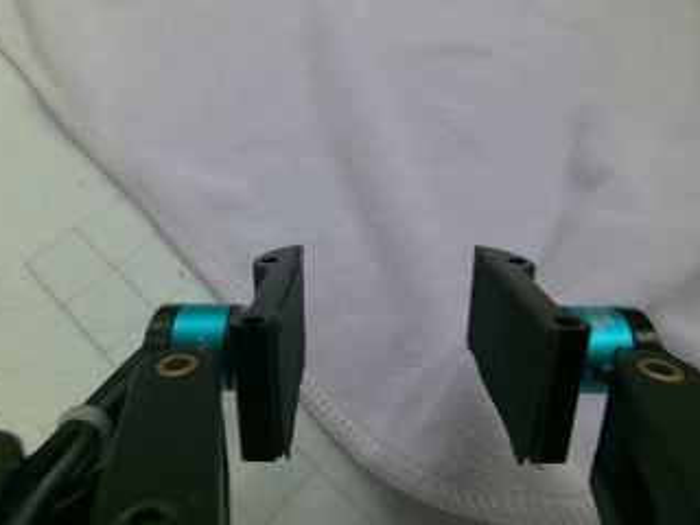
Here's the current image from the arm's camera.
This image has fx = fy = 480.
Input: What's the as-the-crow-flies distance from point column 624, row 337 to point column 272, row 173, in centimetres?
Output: 14.0 cm
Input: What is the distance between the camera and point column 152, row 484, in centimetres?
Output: 4.9 cm
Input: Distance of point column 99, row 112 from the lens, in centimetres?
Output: 19.9 cm
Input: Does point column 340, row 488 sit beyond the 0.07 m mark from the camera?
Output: Yes
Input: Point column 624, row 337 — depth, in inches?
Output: 3.1 in
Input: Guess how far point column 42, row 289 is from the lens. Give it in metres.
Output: 0.156 m
